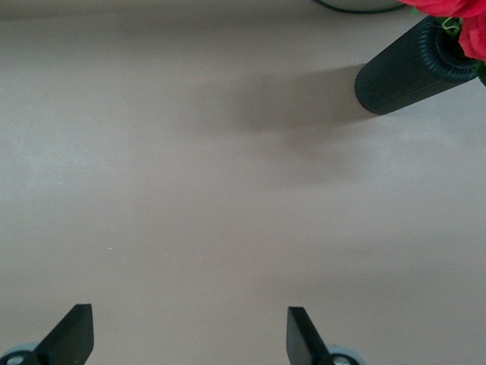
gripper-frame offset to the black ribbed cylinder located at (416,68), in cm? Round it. right 27, up 19, forward 27
